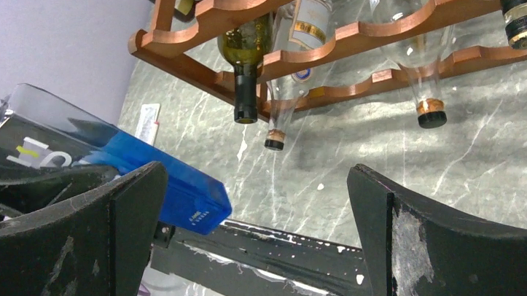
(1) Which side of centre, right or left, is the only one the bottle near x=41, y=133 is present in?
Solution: left
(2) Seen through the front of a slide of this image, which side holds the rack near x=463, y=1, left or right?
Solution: right
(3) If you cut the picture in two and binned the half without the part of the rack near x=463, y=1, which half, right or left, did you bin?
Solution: left
